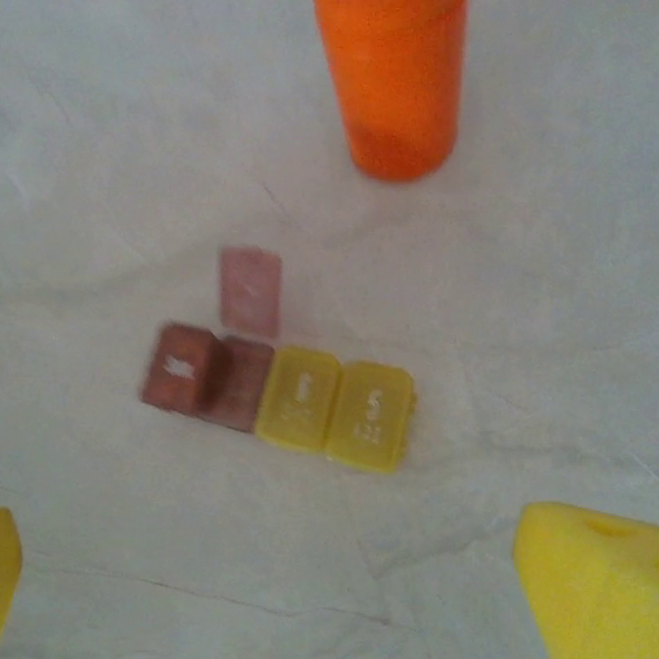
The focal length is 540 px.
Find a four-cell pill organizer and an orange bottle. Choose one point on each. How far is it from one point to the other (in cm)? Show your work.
Four-cell pill organizer: at (280, 391), depth ≈ 22.1 cm
Orange bottle: at (390, 83), depth ≈ 19.3 cm
Difference across the image ≈ 12.0 cm
Depth difference = 22.1 − 19.3 = 2.8 cm
Straight-line distance = √(difference across the image² + depth difference²) = √(12.0² + 2.8²) = 12.3 cm
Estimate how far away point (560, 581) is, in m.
0.081
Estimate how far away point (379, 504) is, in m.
0.222
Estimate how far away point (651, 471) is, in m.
0.198
